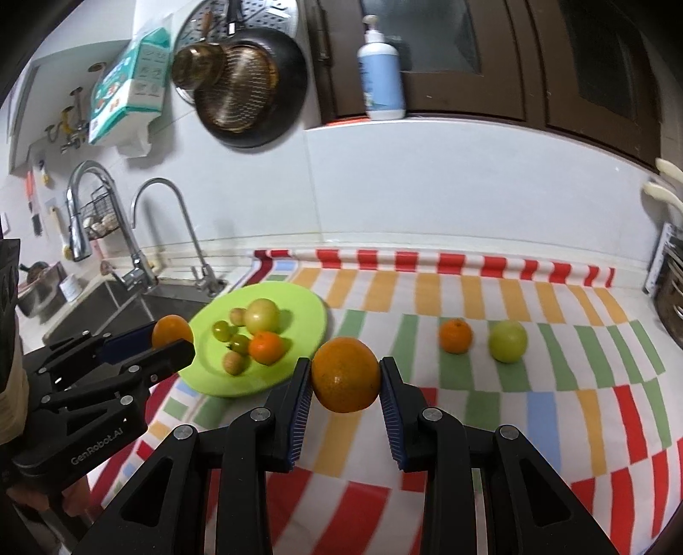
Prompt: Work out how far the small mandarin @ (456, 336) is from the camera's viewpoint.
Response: 0.268 m

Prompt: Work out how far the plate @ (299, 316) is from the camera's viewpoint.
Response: 0.359 m

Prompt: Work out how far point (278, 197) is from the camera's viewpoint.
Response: 0.443 m

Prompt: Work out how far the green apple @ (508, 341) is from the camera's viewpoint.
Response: 0.241 m

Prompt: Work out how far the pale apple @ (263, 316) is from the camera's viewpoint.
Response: 0.318 m

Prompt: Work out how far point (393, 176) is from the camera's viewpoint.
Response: 0.371 m

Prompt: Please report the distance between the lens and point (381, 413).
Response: 0.235 m

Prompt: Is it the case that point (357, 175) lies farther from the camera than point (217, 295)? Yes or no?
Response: No

